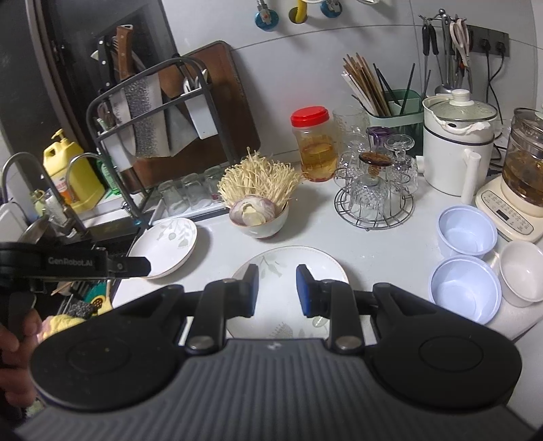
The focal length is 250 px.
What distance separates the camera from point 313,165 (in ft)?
1.970

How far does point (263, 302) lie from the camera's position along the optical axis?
14.72 inches

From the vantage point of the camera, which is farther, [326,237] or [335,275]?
[326,237]

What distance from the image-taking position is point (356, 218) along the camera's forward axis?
47.5 centimetres

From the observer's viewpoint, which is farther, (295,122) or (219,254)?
(295,122)

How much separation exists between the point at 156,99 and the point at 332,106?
0.425 meters

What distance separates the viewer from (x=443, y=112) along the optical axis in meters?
0.388

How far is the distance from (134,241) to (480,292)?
77.7cm

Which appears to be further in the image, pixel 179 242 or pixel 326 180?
pixel 326 180

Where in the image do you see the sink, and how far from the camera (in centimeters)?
(115,230), 69.4 centimeters

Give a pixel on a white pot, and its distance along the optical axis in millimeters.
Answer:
[458,136], 368 millimeters

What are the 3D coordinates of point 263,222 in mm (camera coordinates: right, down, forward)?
(-21, 25, 440)

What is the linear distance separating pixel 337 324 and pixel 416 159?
561mm

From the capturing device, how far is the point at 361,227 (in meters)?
0.461

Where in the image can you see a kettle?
(523, 163)

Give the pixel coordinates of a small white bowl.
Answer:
[523,271]

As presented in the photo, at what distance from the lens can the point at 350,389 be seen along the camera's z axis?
0.129ft

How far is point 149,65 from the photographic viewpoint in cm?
54.4

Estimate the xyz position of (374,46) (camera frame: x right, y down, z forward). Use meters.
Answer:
(0.250, -0.408, 0.503)

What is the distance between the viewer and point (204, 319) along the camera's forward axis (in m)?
0.066

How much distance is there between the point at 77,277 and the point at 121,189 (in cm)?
48.1
